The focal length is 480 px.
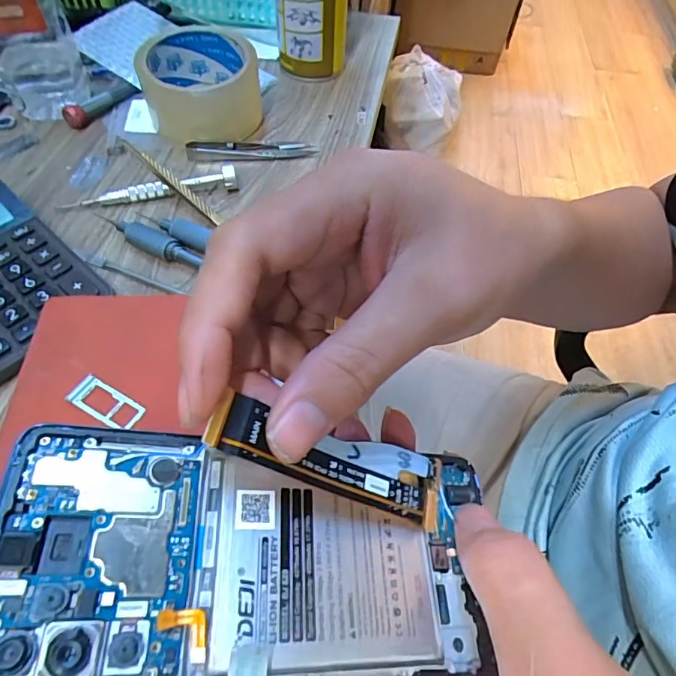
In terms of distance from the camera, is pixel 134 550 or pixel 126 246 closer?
pixel 134 550

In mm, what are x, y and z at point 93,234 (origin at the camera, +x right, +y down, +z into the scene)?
(-171, -72, 336)

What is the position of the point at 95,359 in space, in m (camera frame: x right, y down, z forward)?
(-0.117, 0.010, 0.232)

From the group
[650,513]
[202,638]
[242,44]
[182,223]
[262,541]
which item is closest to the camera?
[202,638]

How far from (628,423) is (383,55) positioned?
423 mm

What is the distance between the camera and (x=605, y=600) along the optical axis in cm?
26.7

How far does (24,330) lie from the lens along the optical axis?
27.3cm

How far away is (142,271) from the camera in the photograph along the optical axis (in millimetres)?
319

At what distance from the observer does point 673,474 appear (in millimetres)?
269

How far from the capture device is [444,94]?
1.55 meters

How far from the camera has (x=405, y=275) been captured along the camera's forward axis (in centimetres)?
15.0

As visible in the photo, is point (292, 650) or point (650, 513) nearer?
point (292, 650)

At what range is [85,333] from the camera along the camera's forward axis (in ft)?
0.79

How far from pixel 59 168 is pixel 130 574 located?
0.35m

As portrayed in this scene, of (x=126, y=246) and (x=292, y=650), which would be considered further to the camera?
(x=126, y=246)

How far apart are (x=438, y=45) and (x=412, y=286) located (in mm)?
1895

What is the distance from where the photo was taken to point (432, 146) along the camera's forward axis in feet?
5.11

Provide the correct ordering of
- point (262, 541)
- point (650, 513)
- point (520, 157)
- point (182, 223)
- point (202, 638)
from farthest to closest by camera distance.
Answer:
1. point (520, 157)
2. point (182, 223)
3. point (650, 513)
4. point (262, 541)
5. point (202, 638)

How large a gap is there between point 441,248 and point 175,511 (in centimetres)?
11.6

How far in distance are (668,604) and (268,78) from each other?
48.9 centimetres

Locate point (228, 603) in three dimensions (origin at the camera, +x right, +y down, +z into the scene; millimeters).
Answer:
(-31, 76, 138)

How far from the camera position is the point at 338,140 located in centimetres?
40.5
